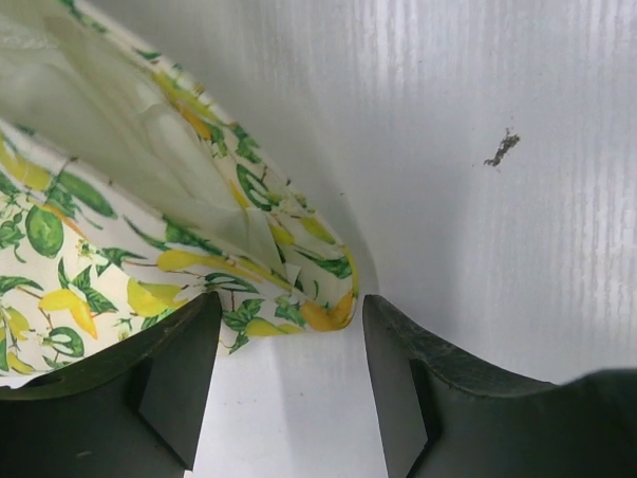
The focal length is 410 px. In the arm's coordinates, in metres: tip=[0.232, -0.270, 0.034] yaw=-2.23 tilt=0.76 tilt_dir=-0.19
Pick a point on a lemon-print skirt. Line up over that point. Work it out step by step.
Lemon-print skirt: at (120, 200)
Going straight down, the gripper lands at: (290, 301)
Gap right in the image ≈ -0.029 m
Gap up in the image ≈ 0.039 m
Image right, in the arm's axes = (cos(yaw), sin(yaw)) = (cos(-2.23), sin(-2.23)) = (-0.612, -0.790)
Image up, in the arm's axes = (-sin(yaw), cos(yaw)) = (0.790, -0.612)
Move = gap right · image right + gap up · image up = -0.029 · (-0.612, -0.790) + 0.039 · (0.790, -0.612) = (0.049, -0.001) m
New position = tip + move = (0.232, -0.270) + (0.049, -0.001) = (0.281, -0.271) m
Length of the move = √(0.049² + (-0.001)²) = 0.049 m
Lined up before the move (within 0.02 m)? 0.049 ≥ 0.02, so no
